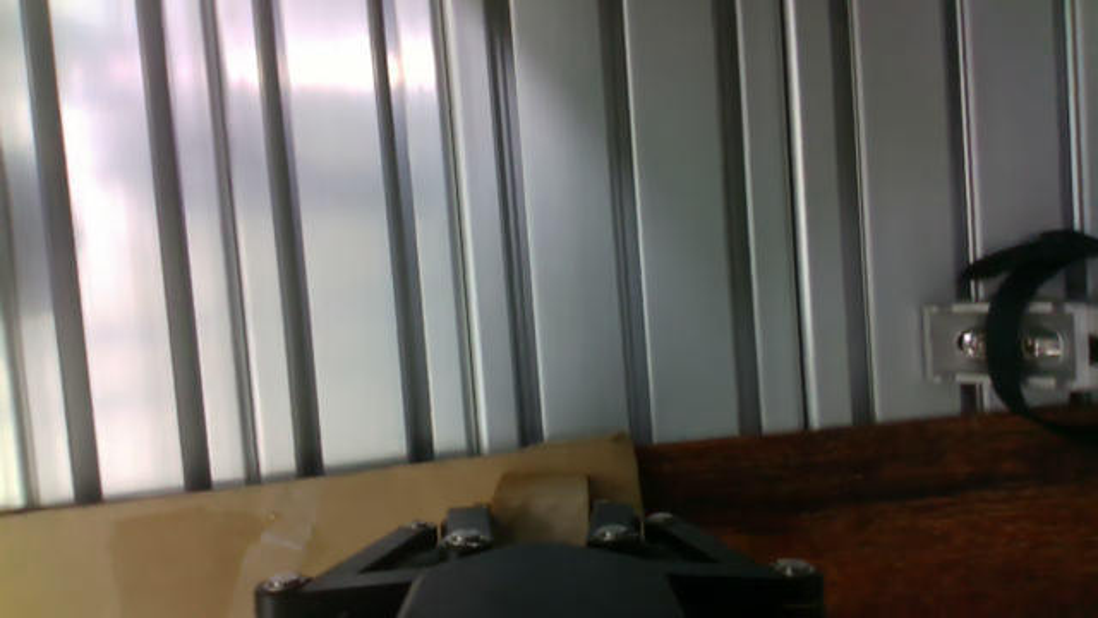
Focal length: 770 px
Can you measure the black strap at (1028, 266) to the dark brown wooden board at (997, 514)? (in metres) 0.091 m
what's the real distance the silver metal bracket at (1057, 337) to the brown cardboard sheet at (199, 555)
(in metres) 0.293 m
